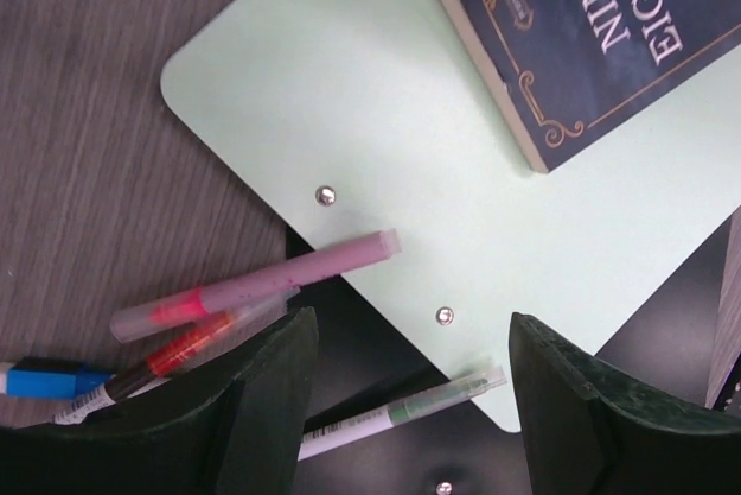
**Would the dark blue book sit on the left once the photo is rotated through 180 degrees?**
Yes.

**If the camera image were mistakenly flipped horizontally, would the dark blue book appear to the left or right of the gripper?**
Left.

